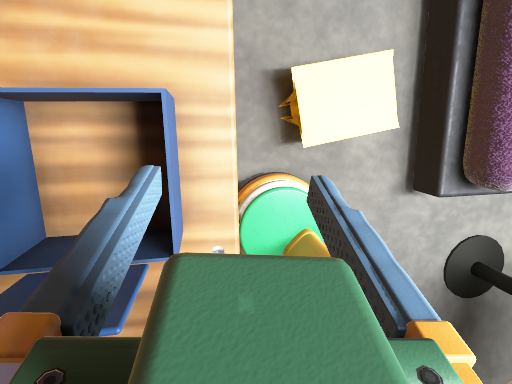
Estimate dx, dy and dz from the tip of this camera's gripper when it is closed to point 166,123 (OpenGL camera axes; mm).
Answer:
(-79, 64, -134)

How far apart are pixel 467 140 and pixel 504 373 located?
1615 mm

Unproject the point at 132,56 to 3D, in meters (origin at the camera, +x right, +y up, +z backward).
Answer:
(-0.152, 0.167, -0.374)

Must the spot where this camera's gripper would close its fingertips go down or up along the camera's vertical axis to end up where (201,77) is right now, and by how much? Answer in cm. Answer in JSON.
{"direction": "up", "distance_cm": 14.4}

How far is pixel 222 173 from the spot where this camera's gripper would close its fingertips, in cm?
25.8

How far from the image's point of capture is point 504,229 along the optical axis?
63.63 inches

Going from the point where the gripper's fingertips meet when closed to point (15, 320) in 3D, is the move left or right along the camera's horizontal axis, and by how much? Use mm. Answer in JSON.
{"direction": "left", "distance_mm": 43}

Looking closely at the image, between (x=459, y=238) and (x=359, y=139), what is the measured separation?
2.586 feet

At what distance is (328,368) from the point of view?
1.33 inches

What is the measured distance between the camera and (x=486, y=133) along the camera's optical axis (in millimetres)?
1080

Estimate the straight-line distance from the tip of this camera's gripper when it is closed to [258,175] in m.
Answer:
1.121

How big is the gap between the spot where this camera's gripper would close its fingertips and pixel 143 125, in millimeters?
274

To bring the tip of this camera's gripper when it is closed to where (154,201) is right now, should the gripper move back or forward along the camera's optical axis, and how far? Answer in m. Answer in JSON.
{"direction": "back", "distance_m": 0.022}

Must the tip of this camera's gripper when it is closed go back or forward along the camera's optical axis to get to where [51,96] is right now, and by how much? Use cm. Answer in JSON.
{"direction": "forward", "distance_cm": 14.6}

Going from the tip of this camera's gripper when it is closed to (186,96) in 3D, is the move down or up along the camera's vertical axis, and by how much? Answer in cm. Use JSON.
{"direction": "up", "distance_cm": 12.0}

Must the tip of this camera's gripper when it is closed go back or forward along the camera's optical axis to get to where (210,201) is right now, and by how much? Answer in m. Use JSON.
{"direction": "forward", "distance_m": 0.260}

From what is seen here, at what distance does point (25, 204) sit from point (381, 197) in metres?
1.399

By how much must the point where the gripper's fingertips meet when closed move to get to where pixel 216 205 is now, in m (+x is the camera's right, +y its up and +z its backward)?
(-0.046, -0.023, -0.262)

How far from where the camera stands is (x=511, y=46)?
0.987 m

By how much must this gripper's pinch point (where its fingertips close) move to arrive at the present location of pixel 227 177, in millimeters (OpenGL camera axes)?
(-29, 16, -257)
